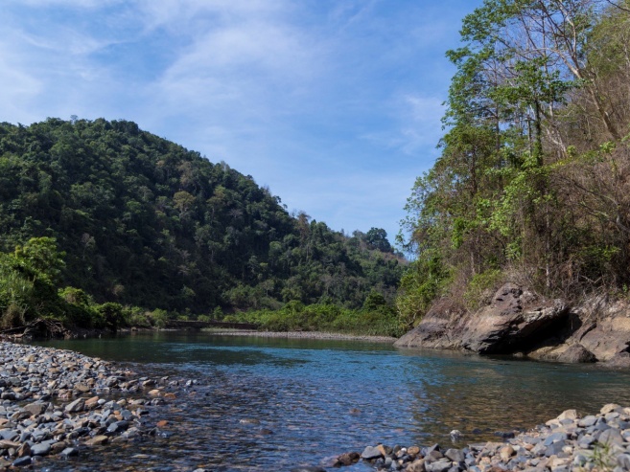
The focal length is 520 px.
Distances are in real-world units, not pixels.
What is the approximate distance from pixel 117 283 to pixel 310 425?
227 feet

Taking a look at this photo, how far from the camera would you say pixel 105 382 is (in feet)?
40.2

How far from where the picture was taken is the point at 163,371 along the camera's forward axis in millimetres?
15833

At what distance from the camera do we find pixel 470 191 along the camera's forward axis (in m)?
32.5

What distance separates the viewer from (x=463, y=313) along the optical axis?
96.3 ft

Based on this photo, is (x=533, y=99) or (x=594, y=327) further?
(x=533, y=99)

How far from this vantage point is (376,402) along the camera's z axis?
11142mm

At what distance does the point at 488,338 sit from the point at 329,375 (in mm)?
10321

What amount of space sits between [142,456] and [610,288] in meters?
20.4

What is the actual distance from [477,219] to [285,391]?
1678 centimetres

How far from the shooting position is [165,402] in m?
10.5

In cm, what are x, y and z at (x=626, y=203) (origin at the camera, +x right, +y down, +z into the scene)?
(1336, -140, 2220)

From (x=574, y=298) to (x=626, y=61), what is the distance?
12373 mm

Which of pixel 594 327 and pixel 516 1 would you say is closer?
pixel 594 327

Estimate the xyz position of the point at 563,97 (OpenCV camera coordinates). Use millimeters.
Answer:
(13400, -7497, 28002)

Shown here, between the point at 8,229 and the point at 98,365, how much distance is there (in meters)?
48.1

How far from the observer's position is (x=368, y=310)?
5837cm

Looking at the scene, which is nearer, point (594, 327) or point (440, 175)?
point (594, 327)

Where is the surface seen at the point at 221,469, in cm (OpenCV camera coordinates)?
(-114, 285, 640)

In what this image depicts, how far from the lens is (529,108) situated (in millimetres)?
28810

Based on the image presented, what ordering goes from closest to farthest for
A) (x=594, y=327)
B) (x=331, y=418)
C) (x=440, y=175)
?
(x=331, y=418), (x=594, y=327), (x=440, y=175)

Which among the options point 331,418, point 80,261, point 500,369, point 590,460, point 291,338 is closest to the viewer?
point 590,460

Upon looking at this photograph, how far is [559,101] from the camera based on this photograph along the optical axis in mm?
26782
